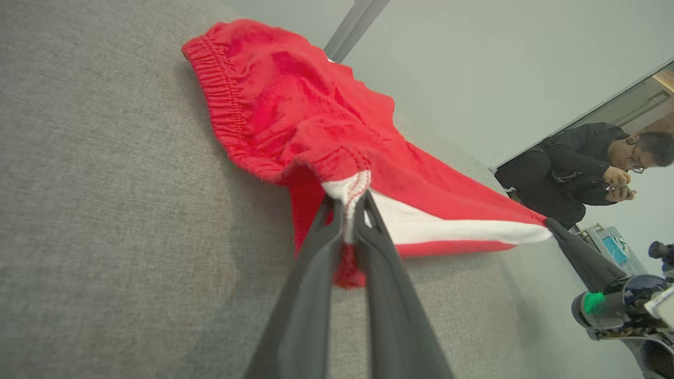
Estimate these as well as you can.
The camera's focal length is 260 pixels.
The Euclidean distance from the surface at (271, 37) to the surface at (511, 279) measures thirty-seven centimetres.
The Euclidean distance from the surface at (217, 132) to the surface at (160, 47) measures seven centimetres.
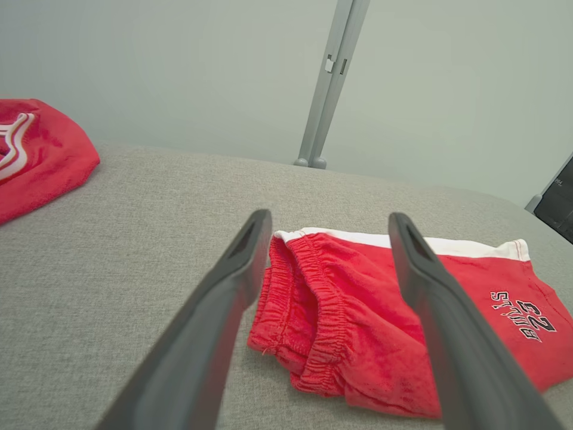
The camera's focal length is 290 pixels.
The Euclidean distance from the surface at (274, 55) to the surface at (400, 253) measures sixty-two centimetres.
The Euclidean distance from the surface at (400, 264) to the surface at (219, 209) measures twenty-four centimetres.
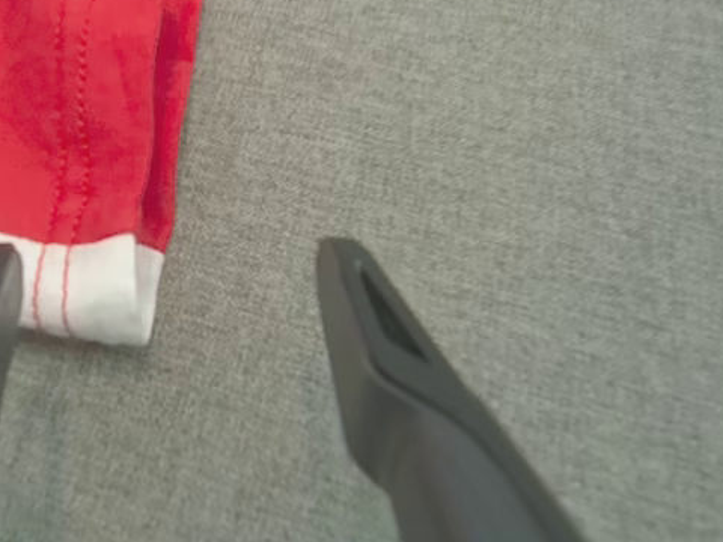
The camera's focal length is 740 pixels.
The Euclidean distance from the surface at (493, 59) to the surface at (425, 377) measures nine centimetres.
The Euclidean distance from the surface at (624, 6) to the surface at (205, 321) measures eleven centimetres.
